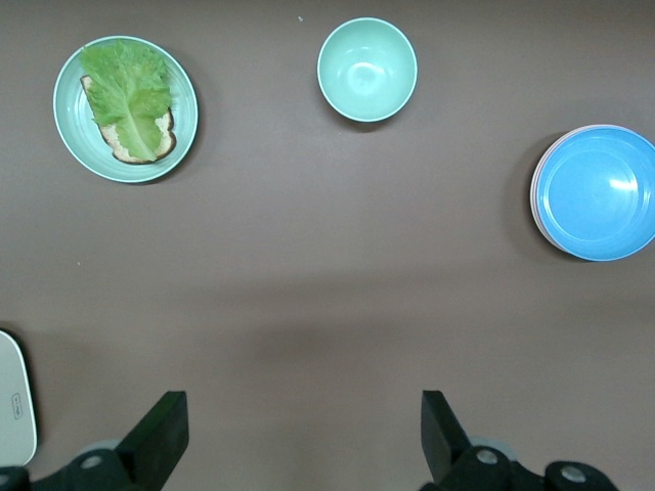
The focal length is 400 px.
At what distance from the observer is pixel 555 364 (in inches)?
25.62

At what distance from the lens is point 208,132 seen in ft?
1.919

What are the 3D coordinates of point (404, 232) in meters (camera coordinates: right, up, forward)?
(0.114, 0.027, 0.613)

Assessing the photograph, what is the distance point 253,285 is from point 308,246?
106 mm

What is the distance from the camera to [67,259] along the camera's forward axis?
60.4cm

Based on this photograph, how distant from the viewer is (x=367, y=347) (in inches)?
25.04

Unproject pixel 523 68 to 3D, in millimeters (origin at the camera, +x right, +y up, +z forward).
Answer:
(287, 271, 585)

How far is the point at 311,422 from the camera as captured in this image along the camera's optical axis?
2.138 feet

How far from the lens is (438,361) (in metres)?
0.644

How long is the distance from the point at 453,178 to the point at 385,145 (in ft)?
0.382

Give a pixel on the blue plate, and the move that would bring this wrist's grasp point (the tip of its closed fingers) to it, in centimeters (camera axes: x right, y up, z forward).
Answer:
(600, 192), offset (42.4, 15.0, 43.8)

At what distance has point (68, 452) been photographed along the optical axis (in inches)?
25.50

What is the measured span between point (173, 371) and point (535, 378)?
59.3 centimetres

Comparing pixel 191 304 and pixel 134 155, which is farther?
pixel 191 304

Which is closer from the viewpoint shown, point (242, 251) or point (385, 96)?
point (385, 96)

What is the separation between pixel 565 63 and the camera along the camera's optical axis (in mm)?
586

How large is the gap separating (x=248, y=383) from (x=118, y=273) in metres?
0.266
